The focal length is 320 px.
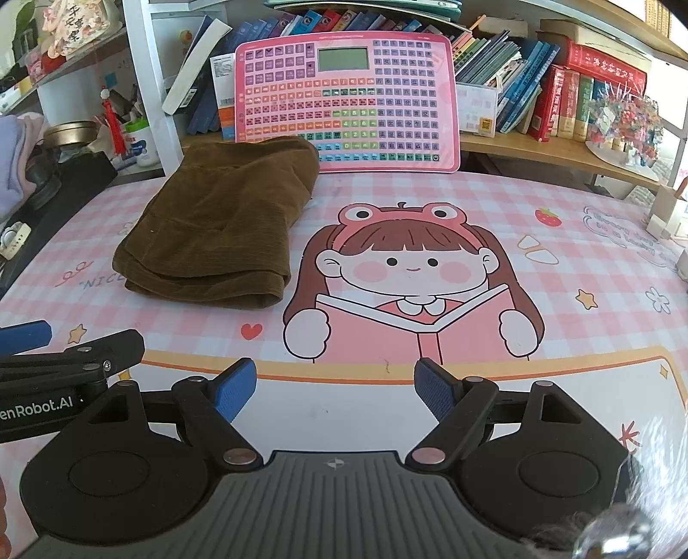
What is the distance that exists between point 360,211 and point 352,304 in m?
0.135

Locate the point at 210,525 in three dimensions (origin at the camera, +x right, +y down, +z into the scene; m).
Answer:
(-0.019, 0.037, 0.037)

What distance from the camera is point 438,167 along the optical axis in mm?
398

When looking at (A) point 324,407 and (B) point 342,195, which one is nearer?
(A) point 324,407

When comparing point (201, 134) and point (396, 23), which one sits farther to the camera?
point (201, 134)

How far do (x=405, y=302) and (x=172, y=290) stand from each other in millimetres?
189

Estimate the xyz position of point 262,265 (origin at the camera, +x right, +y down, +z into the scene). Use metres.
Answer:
(-0.049, -0.015, 0.223)

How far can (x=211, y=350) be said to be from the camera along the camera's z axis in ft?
0.726

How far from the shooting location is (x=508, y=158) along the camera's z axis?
0.436 m

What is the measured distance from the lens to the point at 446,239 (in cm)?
29.7

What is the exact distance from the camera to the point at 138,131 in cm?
48.3

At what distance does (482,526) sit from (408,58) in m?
0.478

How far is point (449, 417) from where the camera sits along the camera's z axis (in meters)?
0.069

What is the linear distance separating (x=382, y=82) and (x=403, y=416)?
15.77 inches

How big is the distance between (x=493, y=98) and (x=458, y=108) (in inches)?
2.43

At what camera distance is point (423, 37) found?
33.7 cm

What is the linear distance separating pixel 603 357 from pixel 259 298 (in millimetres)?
285

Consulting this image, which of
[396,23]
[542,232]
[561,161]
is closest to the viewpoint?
[542,232]

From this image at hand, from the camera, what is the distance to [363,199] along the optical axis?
1.178 feet

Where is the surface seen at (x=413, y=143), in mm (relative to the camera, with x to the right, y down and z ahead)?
(109, -192, 391)

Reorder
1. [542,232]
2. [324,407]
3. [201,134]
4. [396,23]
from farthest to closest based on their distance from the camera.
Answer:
1. [201,134]
2. [396,23]
3. [542,232]
4. [324,407]

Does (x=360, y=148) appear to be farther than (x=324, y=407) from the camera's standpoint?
Yes

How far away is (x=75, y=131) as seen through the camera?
1.508ft
